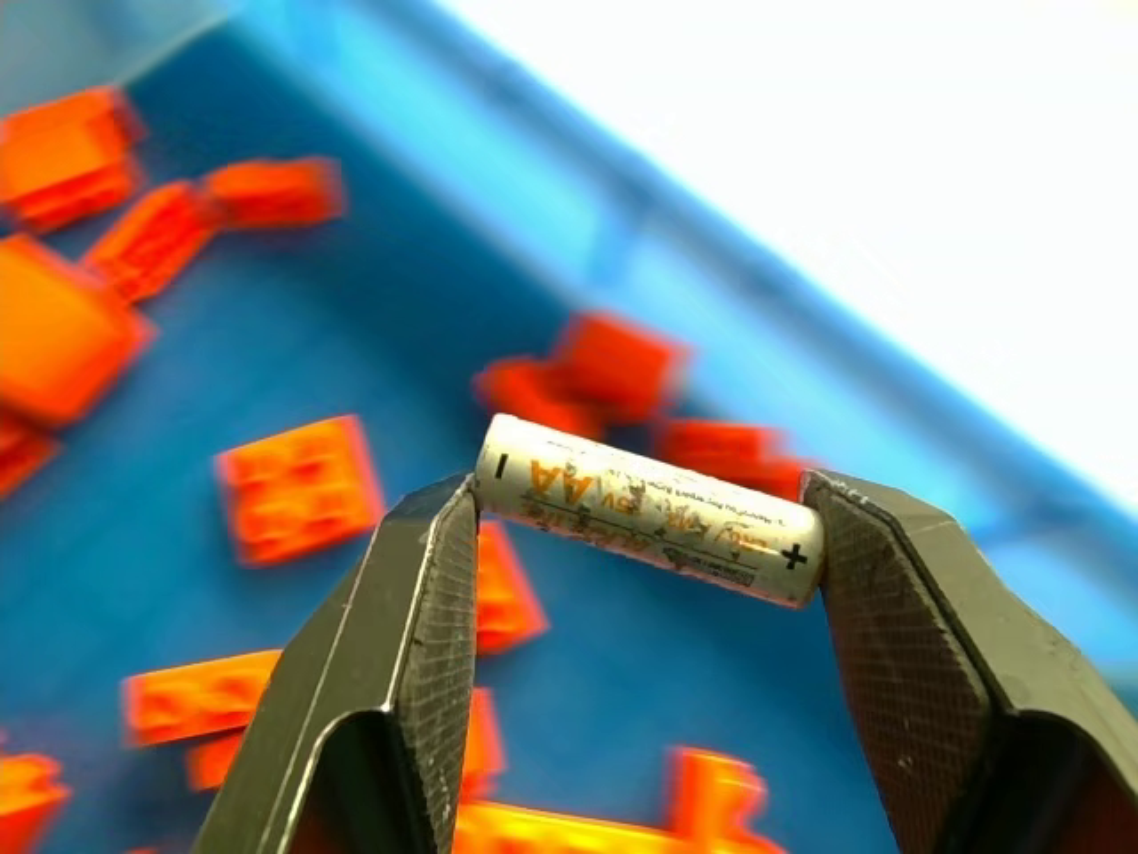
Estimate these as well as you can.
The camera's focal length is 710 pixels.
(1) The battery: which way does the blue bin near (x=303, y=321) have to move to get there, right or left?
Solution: right
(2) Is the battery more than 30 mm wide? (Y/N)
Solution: N
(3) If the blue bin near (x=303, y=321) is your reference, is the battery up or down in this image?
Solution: down
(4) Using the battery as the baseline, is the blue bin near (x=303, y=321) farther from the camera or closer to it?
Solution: farther
